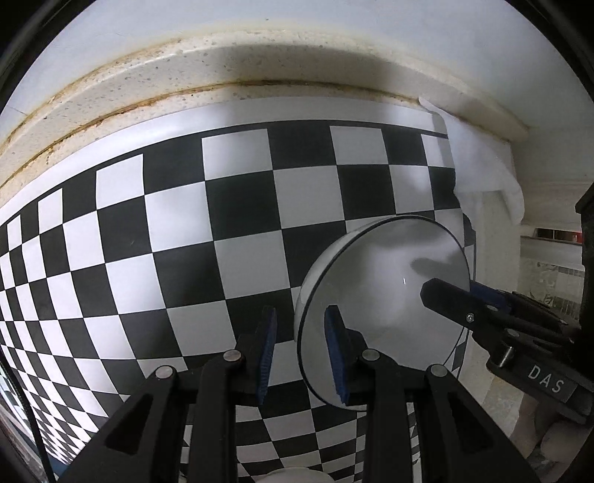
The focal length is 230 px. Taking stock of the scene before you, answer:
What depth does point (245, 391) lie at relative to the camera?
0.06 metres

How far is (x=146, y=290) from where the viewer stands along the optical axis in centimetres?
12.4

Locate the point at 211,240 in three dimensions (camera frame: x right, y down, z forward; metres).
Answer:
(-0.052, -0.006, 0.131)

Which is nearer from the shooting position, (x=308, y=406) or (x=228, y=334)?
(x=228, y=334)

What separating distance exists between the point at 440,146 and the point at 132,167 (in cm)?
24.5

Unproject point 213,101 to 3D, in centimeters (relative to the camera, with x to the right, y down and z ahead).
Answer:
(-5.5, -9.8, 11.8)

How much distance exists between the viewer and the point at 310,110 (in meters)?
0.13

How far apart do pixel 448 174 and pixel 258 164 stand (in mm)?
167

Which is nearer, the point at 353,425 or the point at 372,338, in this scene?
the point at 372,338

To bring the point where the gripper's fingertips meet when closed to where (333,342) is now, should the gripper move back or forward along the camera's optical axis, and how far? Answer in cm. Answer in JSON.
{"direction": "back", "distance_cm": 4.2}

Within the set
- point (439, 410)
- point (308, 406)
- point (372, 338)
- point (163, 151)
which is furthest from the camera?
point (308, 406)

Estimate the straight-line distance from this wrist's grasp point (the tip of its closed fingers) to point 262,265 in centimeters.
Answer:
3.5

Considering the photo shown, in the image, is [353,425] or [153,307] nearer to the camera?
[153,307]

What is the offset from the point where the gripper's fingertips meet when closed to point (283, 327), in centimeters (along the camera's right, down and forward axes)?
(-0.9, 1.7, 1.8)

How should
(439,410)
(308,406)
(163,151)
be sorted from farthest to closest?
1. (308,406)
2. (163,151)
3. (439,410)

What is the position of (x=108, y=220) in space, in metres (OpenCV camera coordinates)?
(-0.124, -0.020, 0.110)

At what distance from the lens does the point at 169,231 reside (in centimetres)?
12.4

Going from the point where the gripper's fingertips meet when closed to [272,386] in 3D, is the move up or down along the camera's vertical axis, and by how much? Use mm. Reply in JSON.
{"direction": "down", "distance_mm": 70}

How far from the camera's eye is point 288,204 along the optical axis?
0.14 meters

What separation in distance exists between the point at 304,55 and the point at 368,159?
90 millimetres

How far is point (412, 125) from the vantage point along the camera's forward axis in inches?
6.01

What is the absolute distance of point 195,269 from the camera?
0.13m

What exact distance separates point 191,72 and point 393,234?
0.17 meters

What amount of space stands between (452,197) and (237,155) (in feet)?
0.61

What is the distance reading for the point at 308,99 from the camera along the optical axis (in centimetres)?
13.2

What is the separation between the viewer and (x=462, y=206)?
159mm

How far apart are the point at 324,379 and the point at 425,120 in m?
0.22
